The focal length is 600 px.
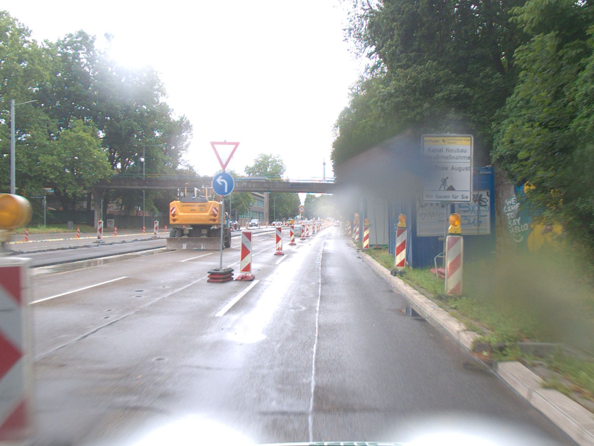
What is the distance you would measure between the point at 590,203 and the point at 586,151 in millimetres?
1090

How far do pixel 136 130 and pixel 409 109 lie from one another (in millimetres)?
55676

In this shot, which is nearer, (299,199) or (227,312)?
(227,312)

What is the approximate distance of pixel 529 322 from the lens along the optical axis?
7.95 m

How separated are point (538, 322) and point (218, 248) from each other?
77.7 feet

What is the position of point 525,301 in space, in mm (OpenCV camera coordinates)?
(3762, 1242, 9739)

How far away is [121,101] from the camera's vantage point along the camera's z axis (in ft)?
257

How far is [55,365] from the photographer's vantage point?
365cm

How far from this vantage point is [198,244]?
30703mm

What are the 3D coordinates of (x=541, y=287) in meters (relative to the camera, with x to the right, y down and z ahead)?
(4.87, 1.23, 11.74)

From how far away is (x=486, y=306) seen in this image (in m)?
9.52

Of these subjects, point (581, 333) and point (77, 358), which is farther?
point (581, 333)

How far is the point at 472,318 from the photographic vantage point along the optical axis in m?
8.39

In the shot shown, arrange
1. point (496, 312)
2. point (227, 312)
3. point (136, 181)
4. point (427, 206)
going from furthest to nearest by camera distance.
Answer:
point (136, 181)
point (427, 206)
point (227, 312)
point (496, 312)

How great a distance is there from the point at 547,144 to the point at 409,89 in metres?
11.4

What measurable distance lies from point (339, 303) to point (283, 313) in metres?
1.52

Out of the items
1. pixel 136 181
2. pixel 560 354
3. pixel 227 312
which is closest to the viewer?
pixel 560 354

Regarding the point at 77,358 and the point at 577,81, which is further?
the point at 577,81

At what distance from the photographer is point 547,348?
6676 millimetres

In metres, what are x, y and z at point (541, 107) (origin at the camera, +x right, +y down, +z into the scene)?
(5.81, -2.62, 14.01)

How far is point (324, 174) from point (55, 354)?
67.7 metres

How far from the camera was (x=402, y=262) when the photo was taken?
53.6 feet

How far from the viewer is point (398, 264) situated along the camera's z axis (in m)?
16.3
